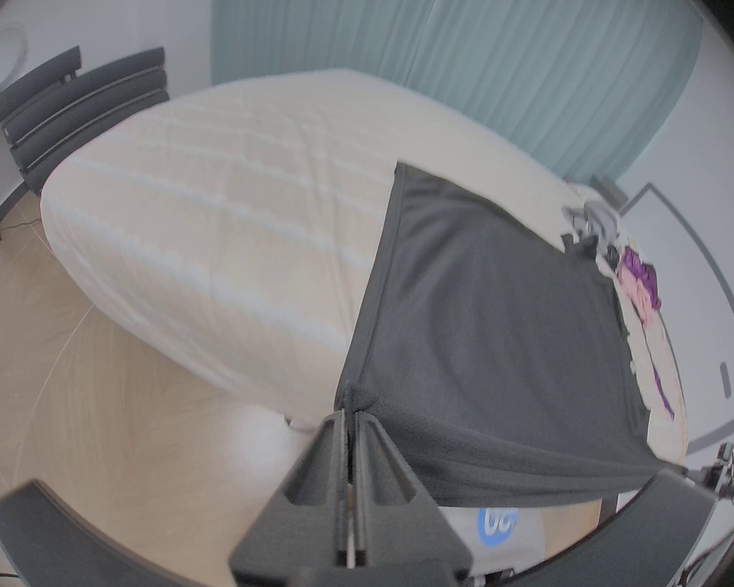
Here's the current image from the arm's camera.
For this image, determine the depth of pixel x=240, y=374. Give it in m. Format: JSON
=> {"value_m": 0.228}
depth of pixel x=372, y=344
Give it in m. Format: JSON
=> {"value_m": 0.159}
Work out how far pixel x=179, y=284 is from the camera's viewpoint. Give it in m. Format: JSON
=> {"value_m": 0.154}
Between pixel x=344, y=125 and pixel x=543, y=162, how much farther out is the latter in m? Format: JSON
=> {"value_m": 0.892}
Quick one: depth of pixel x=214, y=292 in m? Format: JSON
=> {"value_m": 0.157}
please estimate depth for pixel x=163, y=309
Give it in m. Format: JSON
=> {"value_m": 0.178}
